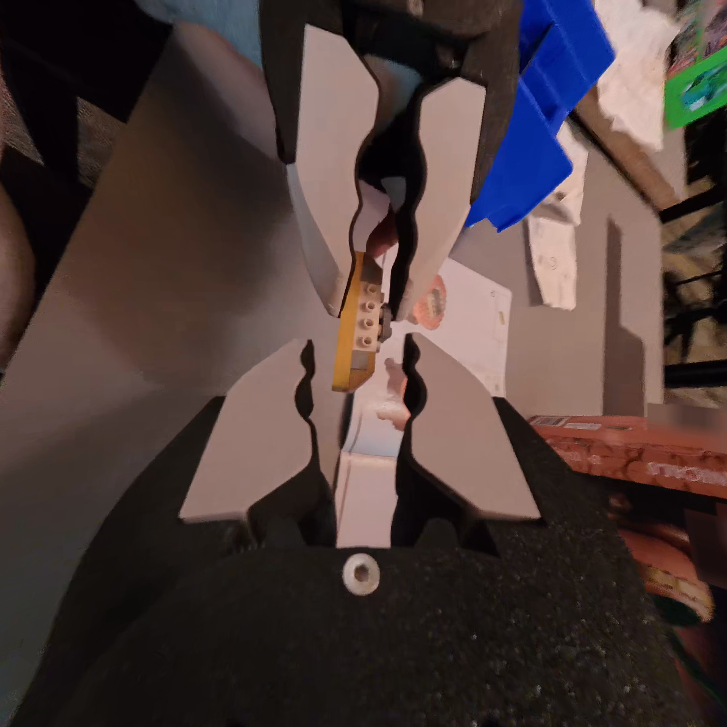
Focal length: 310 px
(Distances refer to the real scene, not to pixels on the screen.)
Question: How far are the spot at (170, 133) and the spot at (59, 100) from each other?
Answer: Roughly 19.5 centimeters.

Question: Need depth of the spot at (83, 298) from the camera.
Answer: Somewhere near 16.5 centimeters.

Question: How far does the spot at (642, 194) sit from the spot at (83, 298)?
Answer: Looks like 82.8 centimeters.

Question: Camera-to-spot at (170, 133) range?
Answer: Depth: 19.4 centimeters.

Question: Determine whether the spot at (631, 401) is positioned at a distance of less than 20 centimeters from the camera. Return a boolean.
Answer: False

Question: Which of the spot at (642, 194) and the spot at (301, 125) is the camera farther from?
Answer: The spot at (642, 194), I'd say.

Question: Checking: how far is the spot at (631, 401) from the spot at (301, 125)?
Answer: Around 57.7 centimeters, point to point.

